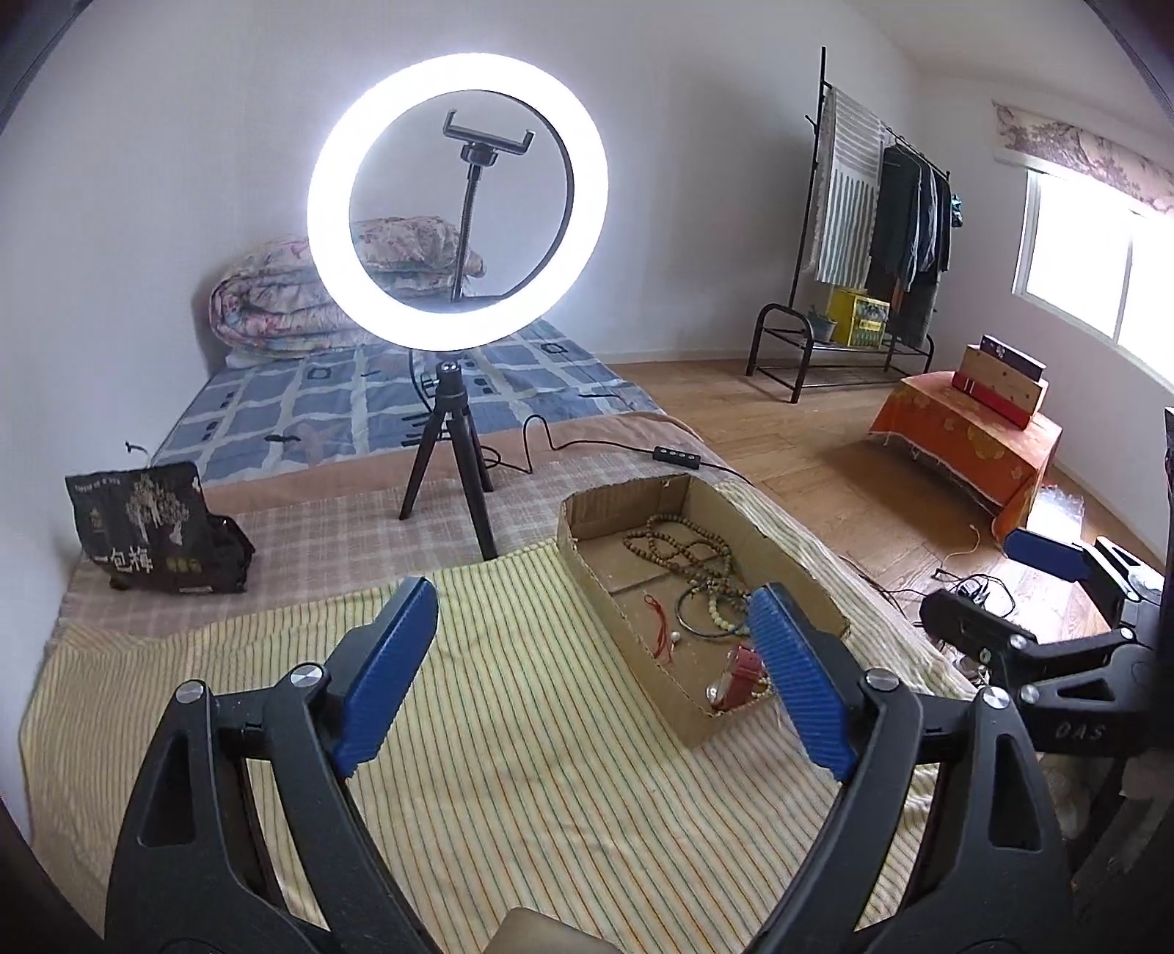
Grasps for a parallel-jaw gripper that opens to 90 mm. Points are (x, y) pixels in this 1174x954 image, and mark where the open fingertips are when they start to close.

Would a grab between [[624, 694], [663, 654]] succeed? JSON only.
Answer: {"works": true}

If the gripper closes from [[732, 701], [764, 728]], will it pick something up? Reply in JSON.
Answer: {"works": true}

